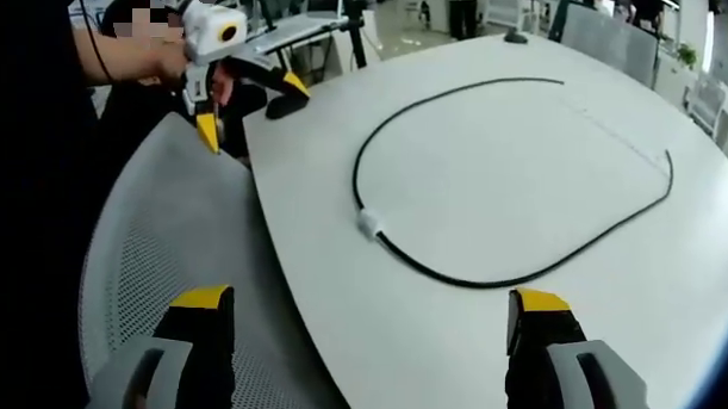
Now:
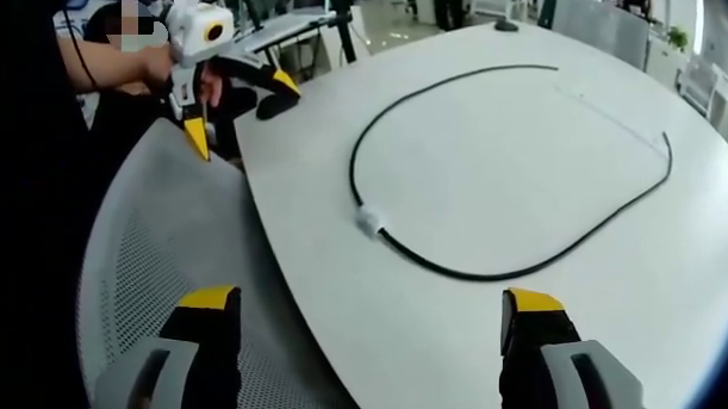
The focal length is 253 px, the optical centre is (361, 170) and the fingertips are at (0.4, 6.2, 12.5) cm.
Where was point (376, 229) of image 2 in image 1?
[374, 232]
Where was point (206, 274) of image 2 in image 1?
[208, 270]
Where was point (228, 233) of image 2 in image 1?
[232, 228]
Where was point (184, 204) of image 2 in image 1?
[190, 199]
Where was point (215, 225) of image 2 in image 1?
[219, 221]
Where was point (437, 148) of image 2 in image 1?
[441, 156]
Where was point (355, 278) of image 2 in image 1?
[352, 279]
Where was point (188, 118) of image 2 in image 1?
[201, 113]
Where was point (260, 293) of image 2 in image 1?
[259, 290]
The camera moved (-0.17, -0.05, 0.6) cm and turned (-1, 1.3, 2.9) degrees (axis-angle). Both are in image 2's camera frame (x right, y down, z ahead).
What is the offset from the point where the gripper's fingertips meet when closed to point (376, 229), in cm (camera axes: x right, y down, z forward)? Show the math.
Same point in image 1: (374, 232)
Lens distortion: small
With the camera's turn undone = (374, 232) rotated by (1, -1.3, -2.9) degrees = (371, 227)
Shift in x = 371 - 376 = -5 px, too small to triangulate
Depth by eye ≈ 25.4 cm
Right of the camera ≈ 1.5 cm
Down from the camera ≈ 6.1 cm
From the fingertips = (right, down, depth) - fingertips = (1.5, 6.1, 25.4) - (0.4, 6.2, 12.5) = (1.1, -0.1, 12.9) cm
Would the fingertips close on that exact spot? no
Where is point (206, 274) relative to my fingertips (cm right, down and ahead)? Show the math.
Same point in image 1: (208, 270)
Lens distortion: too large to triangulate
Depth by eye ≈ 20.4 cm
Right of the camera ≈ -15.6 cm
Down from the camera ≈ 10.6 cm
From the fingertips = (right, down, depth) - fingertips = (-15.6, 10.6, 20.4) - (0.4, 6.2, 12.5) = (-16.0, 4.4, 7.9) cm
Would the fingertips close on that exact spot? no
